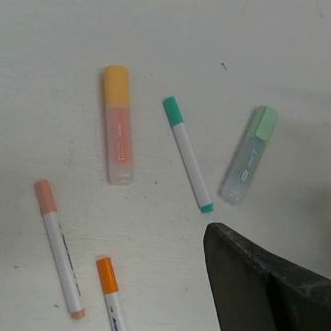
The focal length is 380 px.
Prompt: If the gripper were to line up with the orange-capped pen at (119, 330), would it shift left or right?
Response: From what I can see, right.

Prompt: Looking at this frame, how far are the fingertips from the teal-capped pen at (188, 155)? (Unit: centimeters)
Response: My estimate: 24.9 centimeters.

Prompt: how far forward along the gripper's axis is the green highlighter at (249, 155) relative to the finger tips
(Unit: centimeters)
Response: 19.1 centimeters forward.

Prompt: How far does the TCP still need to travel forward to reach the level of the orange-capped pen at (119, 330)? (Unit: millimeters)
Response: About 29 millimeters along the axis.

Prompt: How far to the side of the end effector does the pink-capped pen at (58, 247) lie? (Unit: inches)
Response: 1.6 inches left, more or less.

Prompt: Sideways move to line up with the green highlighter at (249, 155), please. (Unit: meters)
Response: Should be 0.144 meters right.

